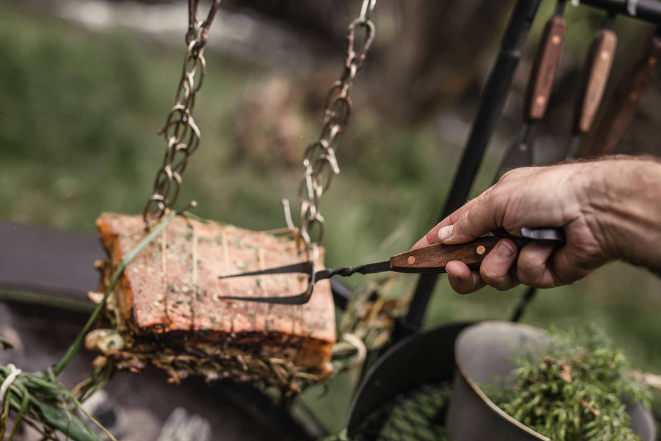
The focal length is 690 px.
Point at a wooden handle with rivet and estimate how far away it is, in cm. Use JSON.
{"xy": [468, 251], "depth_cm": 59.7}
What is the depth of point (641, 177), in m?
0.523
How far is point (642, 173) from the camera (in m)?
0.523
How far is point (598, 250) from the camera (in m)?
0.558
